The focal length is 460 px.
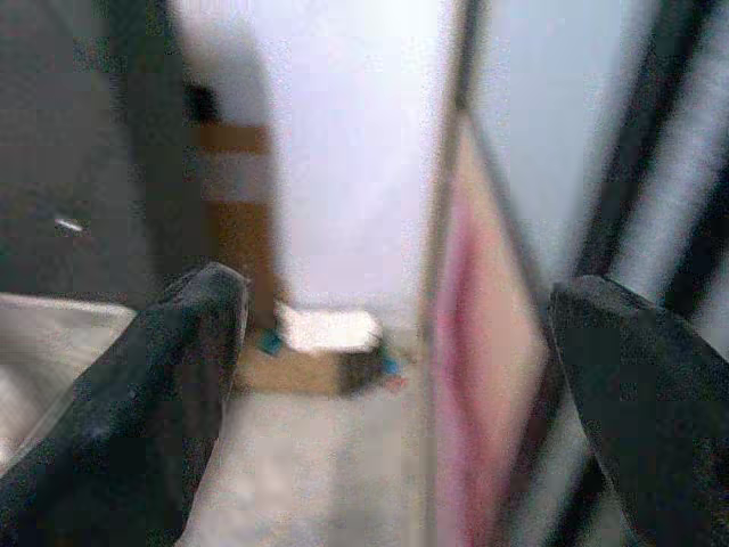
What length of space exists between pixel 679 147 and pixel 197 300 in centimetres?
18.2

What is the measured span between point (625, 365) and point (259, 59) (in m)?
0.984

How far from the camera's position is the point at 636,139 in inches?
7.47

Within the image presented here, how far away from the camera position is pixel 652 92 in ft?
0.589

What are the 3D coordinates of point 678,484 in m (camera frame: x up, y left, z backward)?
(-0.031, -0.044, -0.065)

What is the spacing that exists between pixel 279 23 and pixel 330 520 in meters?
0.952

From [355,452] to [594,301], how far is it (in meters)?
0.990

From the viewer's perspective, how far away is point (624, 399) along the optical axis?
7.5 cm

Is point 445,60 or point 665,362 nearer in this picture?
point 665,362

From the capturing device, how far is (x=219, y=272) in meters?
0.092

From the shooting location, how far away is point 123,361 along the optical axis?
61 millimetres

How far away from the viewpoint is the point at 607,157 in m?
0.209

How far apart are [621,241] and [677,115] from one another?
5.5cm

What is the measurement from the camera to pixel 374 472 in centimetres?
95.2

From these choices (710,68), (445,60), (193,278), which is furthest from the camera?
(445,60)

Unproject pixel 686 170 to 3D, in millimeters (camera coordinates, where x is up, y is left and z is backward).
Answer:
(37, -120, -172)

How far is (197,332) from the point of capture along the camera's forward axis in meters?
0.070

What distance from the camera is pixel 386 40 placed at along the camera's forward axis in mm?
879

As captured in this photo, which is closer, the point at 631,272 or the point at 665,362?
the point at 665,362

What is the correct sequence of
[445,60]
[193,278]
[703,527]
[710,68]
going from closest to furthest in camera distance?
[703,527] < [193,278] < [710,68] < [445,60]

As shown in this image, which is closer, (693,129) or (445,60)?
(693,129)

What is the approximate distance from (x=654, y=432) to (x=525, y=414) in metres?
0.246

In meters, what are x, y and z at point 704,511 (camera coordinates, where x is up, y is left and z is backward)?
(-0.032, -0.044, -0.060)
